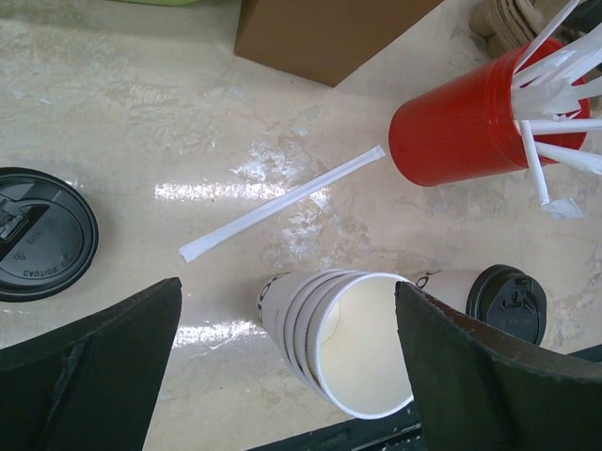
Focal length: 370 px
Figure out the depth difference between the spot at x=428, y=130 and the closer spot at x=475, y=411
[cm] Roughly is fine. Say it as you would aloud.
Twenty-eight centimetres.
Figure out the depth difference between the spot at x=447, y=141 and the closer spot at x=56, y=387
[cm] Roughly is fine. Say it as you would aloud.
Twenty-seven centimetres.
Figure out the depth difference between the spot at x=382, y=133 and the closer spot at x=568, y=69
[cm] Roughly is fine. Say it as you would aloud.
Seventeen centimetres.
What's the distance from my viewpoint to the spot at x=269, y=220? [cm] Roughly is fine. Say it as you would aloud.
Thirty-six centimetres.
